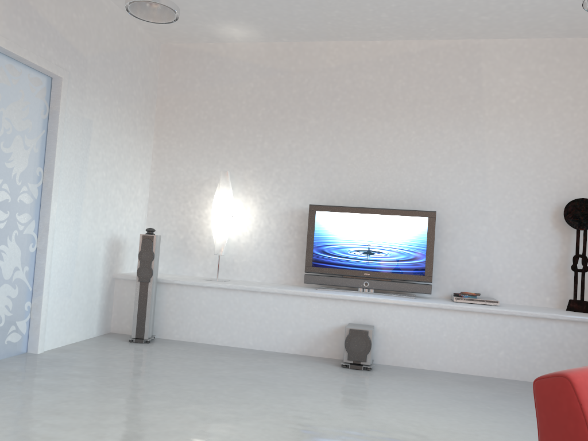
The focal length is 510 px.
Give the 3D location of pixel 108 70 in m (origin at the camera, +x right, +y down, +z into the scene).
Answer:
(-1.93, -1.57, 5.31)

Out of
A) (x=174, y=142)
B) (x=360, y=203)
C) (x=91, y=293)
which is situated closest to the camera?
(x=91, y=293)

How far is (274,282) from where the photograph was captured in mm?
5905

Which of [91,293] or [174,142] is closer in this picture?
[91,293]

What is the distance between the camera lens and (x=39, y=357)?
4.37 m

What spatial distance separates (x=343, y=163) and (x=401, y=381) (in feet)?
8.22

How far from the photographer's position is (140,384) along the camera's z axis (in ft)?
12.5

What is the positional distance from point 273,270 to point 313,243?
0.65 metres

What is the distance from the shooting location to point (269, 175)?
19.7ft

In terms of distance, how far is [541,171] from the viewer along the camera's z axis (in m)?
5.38

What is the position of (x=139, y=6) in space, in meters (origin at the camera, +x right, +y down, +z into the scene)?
(-1.13, -1.57, 3.73)

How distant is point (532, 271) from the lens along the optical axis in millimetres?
5343

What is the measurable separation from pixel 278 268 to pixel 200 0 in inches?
117

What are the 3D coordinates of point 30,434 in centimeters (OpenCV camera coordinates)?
(-143, 116, 275)

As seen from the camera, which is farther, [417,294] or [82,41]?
[417,294]

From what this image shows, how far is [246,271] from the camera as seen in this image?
5.98m

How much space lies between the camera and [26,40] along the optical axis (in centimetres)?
415

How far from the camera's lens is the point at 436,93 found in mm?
5646

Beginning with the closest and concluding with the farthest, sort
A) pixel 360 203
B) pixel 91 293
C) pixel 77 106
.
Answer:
pixel 77 106, pixel 91 293, pixel 360 203

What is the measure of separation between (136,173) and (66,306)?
1815mm

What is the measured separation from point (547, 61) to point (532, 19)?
0.60m

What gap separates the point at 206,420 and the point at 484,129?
416cm
